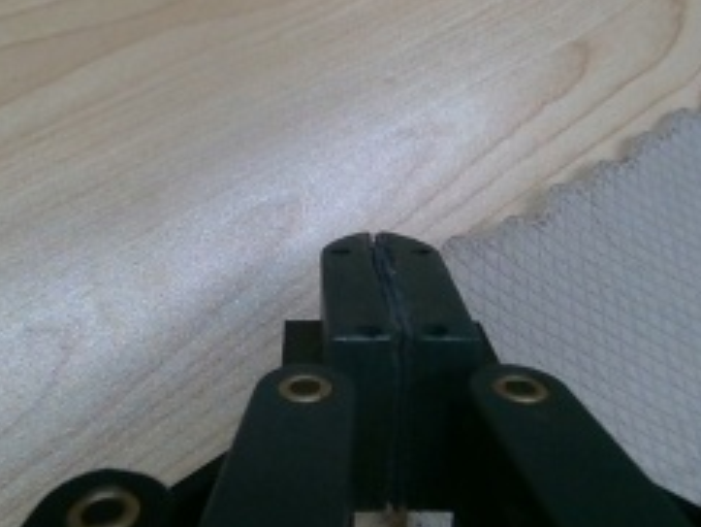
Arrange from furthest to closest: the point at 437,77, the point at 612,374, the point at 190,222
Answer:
the point at 437,77, the point at 190,222, the point at 612,374

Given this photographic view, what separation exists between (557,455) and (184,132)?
98 millimetres

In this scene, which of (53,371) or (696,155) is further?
(696,155)

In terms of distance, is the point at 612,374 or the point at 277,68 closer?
the point at 612,374

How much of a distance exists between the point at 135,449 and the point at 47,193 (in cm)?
5.3

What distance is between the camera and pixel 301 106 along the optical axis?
5.36 inches

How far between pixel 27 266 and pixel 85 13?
0.060 metres

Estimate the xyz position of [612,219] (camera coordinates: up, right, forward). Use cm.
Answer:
(0.9, 5.6, 13.9)

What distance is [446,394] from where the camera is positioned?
0.081 metres

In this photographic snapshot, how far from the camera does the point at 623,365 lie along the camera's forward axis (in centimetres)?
10.5

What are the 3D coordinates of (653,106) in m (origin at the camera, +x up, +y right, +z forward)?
(0.037, 0.071, 0.151)

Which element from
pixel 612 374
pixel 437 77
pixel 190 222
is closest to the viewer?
pixel 612 374

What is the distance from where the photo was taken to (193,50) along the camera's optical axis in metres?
0.136

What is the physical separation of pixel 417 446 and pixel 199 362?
49 mm

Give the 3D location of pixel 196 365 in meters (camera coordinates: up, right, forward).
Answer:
(-0.019, -0.028, 0.114)

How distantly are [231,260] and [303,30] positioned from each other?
58mm

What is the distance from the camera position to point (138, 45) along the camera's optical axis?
135 mm

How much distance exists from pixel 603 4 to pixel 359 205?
0.086 m

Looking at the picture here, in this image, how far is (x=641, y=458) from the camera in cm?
9.9

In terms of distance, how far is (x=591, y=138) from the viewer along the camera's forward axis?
0.478 feet

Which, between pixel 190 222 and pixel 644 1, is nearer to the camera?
pixel 190 222

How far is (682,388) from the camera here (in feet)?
0.344

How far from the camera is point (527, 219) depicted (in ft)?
0.445
